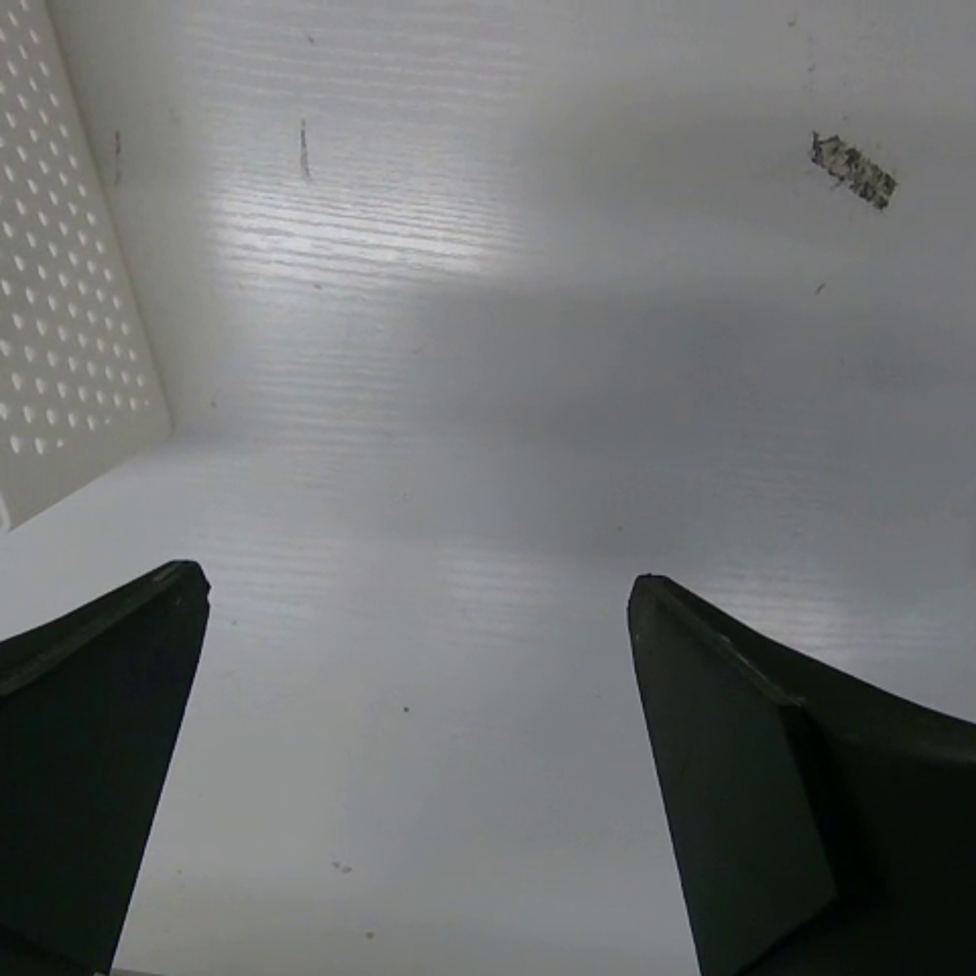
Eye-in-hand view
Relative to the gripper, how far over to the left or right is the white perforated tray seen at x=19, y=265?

Probably 11.4 centimeters to the left.

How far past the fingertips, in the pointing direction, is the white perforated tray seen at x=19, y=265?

Something like 10.7 centimeters.

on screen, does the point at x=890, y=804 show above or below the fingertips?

In the picture, the point at x=890, y=804 is below the fingertips.

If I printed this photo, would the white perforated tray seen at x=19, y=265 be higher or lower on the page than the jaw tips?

In the photo, the white perforated tray seen at x=19, y=265 appears higher than the jaw tips.

